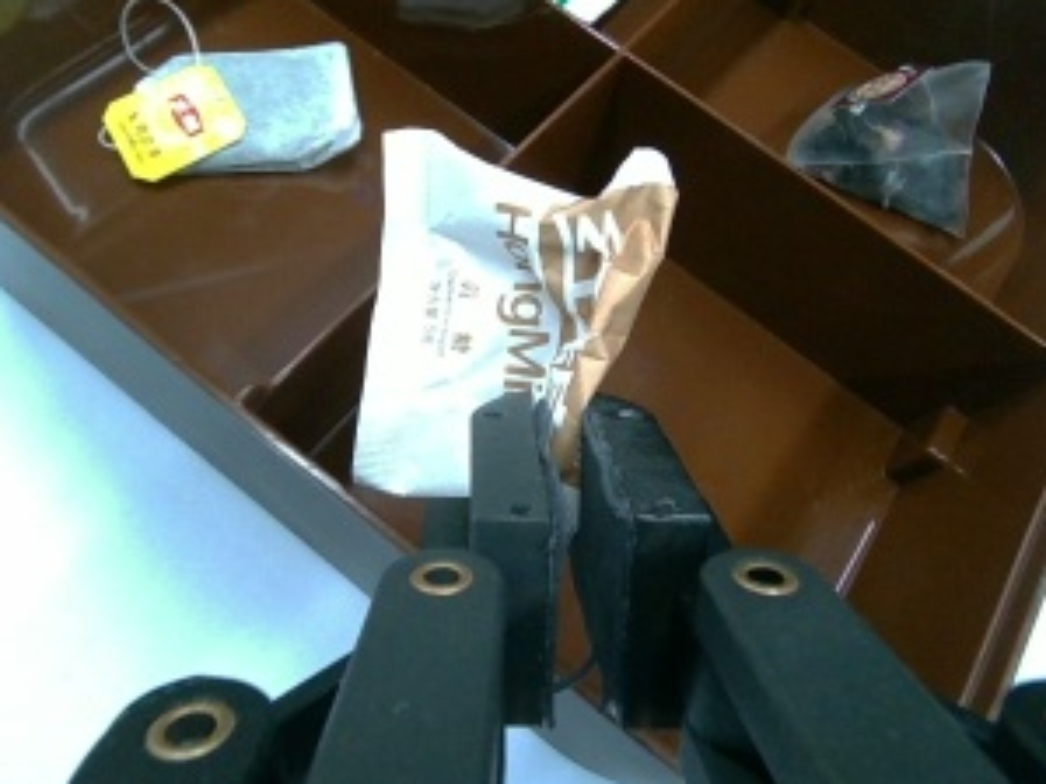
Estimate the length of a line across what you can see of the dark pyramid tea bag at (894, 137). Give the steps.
Real size ≈ 4.8 cm
Opposite edges: (803, 123), (972, 149)
Size in the image = √((972 - 803)² + (149 - 123)²) = 171 px
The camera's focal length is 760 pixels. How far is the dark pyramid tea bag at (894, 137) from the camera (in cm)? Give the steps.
Depth = focal length × real size / size in the image = 760 × 4.8 / 171 = 21.3 cm
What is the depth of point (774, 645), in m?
0.060
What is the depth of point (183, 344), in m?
0.182
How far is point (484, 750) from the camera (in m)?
0.050
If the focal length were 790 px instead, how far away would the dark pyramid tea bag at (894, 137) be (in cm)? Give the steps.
Depth = focal length × real size / size in the image = 790 × 4.8 / 171 = 22.2 cm
